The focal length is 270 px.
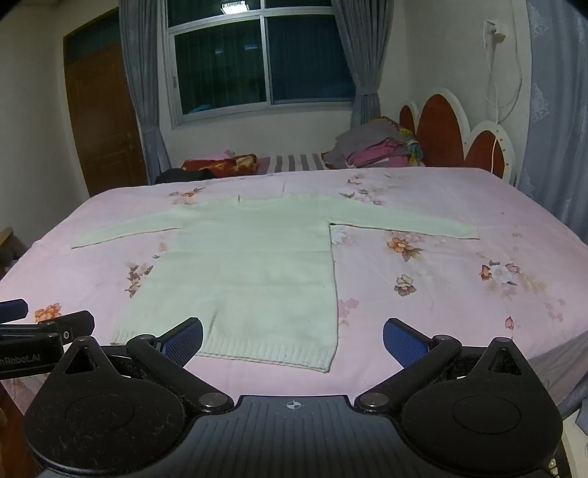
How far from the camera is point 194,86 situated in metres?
2.010

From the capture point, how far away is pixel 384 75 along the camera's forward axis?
1.917m

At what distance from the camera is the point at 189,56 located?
1.841 m

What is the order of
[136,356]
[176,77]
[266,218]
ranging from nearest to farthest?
1. [136,356]
2. [266,218]
3. [176,77]

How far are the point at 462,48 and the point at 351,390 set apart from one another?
1.846m

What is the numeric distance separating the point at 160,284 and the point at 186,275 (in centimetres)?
5.5

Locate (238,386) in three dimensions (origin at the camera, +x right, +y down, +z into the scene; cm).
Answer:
(-7.1, 17.1, 32.1)

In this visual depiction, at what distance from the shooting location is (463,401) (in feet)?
0.160

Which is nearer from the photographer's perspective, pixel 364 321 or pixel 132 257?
pixel 364 321

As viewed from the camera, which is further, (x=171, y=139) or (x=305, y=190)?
(x=171, y=139)

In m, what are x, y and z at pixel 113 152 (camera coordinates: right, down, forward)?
(-1.780, -1.015, 2.142)

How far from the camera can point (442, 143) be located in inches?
57.84

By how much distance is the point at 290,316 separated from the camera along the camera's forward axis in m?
0.421

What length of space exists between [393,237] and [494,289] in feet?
0.838

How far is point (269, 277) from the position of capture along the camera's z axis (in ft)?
1.628

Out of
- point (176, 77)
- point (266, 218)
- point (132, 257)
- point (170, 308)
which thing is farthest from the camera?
point (176, 77)

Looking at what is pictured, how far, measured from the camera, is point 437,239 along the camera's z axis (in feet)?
1.874

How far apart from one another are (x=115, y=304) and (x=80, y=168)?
2.821 m

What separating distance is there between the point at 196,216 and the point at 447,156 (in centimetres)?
151.8

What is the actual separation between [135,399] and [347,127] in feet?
8.229

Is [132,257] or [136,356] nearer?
[136,356]

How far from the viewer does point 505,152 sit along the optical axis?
0.919 metres

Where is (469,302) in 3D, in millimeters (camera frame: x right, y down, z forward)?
(312, 84, 408)
